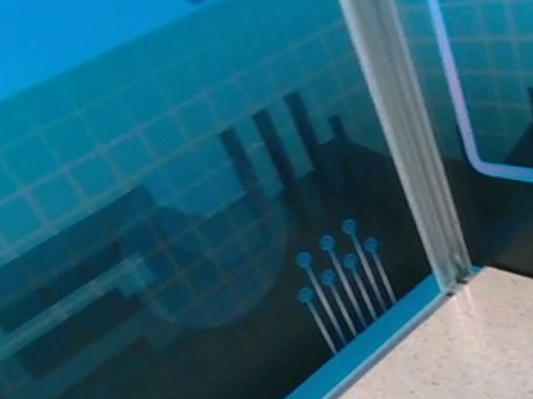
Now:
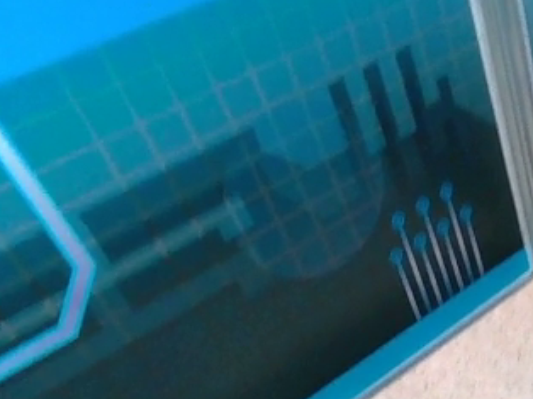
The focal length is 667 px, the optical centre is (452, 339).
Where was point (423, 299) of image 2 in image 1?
[337, 333]
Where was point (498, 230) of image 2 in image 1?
[405, 258]
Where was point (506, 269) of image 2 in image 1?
[417, 295]
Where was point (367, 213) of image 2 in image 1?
[271, 255]
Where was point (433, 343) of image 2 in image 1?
[351, 377]
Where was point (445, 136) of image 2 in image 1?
[343, 174]
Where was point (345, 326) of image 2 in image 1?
[260, 369]
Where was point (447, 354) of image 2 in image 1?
[364, 386]
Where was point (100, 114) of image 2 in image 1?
out of view
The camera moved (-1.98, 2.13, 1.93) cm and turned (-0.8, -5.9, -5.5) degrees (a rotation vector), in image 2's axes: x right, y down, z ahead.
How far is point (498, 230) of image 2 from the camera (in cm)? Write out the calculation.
In image 1: (405, 258)
Lens distortion: small
Without the rotation = (405, 258) rotated by (0.8, 5.9, 5.5) degrees = (482, 248)
Disparity in y = 248 - 230 = 18 px
Pixels from centre = 248 - 339 = -91 px
Depth = (focal length * move down - pixels from centre * move ahead) / disparity = (667 * 2.13 - (-91) * 1.93) / 18 = (1420.71 - (-175.63)) / 18 = 1596.34 / 18 = 88.7 cm
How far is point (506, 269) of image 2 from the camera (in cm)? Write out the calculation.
In image 1: (417, 295)
Lens distortion: small
Without the rotation = (417, 295) rotated by (0.8, 5.9, 5.5) degrees = (490, 286)
Disparity in y = 286 - 269 = 17 px
Pixels from centre = 286 - 339 = -53 px
Depth = (focal length * move down - pixels from centre * move ahead) / disparity = (667 * 2.13 - (-53) * 1.93) / 17 = (1420.71 - (-102.29)) / 17 = 1523 / 17 = 89.6 cm
